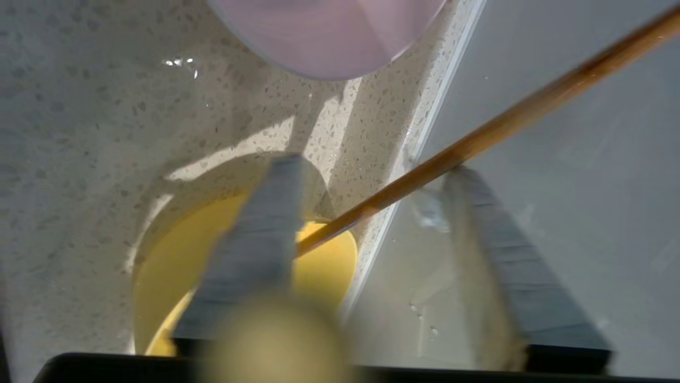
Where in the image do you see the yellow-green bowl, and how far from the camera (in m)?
(169, 266), 0.149 m

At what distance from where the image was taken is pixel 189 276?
0.140m

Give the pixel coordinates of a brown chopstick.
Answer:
(478, 139)

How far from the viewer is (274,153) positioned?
7.09 inches

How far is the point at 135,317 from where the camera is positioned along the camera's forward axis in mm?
165

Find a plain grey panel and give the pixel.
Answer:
(584, 213)

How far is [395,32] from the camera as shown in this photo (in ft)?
0.441

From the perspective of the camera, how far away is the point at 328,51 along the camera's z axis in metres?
0.122

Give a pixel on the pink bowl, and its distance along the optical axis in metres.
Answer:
(323,36), 0.125 metres

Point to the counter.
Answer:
[79, 106]

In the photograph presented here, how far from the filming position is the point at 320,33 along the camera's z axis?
0.125m

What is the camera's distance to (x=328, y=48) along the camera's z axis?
4.84 inches
